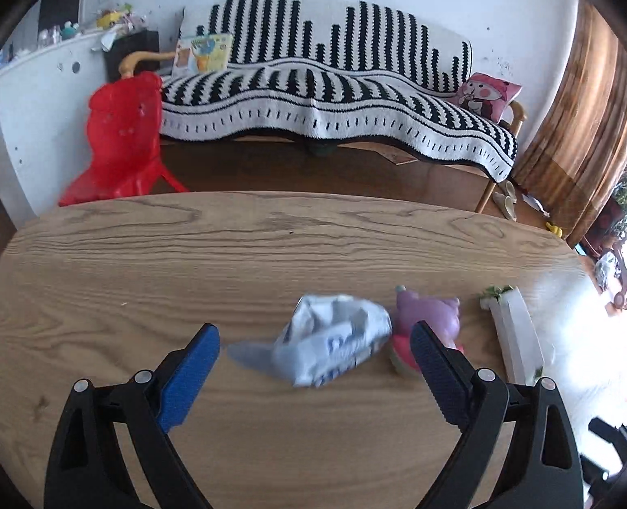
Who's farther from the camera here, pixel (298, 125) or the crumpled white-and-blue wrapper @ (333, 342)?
pixel (298, 125)

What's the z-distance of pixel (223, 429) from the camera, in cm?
13.1 cm

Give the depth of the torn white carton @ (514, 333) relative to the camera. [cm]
16.3 cm

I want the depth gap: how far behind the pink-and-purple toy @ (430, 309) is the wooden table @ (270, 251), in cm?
6.6 cm

